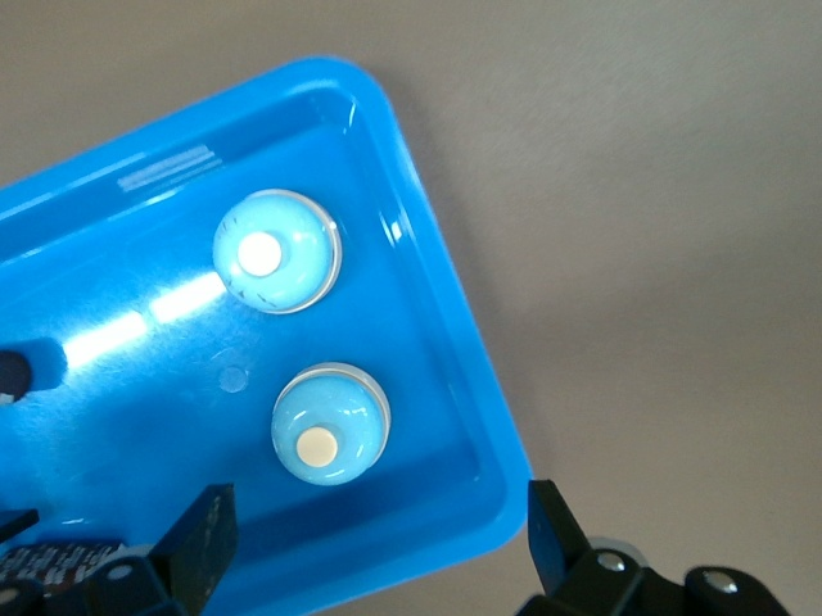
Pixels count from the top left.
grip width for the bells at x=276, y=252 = 0.062 m
